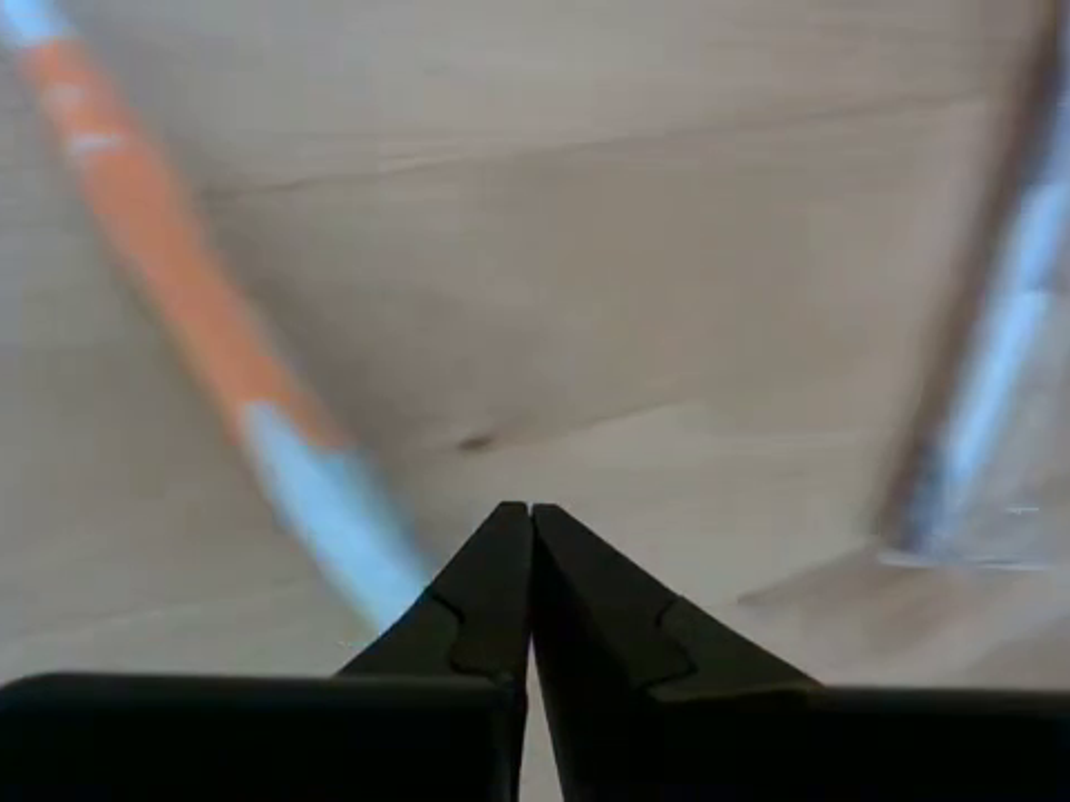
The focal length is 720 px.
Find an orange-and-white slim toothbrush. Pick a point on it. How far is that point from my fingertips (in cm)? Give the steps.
Where the fingertips would meet: at (524, 534), depth ≈ 11.0 cm
Orange-and-white slim toothbrush: at (195, 315), depth ≈ 10.5 cm
Ahead = object depth - fingertip depth = 10.5 - 11.0 = -0.5 cm
Right of the fingertips ≈ -4.8 cm
Down from the fingertips ≈ -3.3 cm
Distance = √(ahead² + right² + down²) = √((-0.5)² + (-4.8)² + (-3.3)²) = 5.8 cm
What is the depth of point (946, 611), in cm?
18.4
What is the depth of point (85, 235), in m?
0.10
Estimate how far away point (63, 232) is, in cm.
9.7
